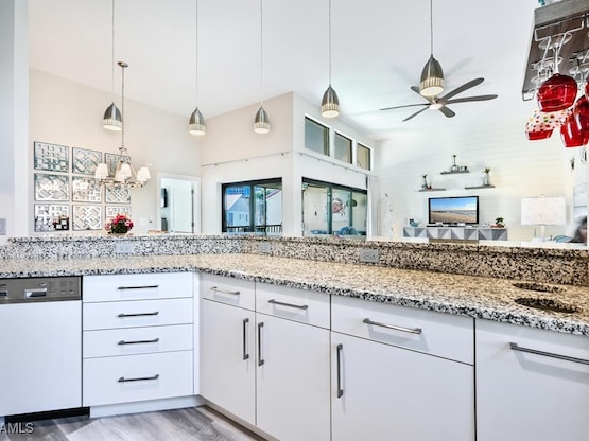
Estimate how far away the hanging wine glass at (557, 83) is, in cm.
95.0
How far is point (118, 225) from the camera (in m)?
2.502
